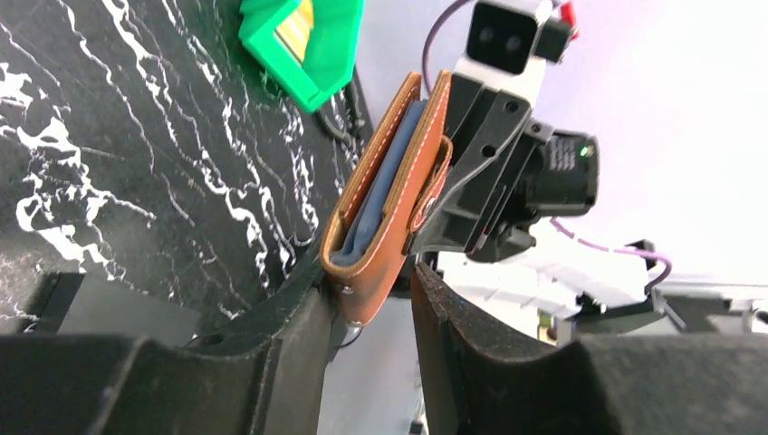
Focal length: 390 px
How far do the arm's fingertips sit from the brown leather card holder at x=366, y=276? About 3.2 cm.
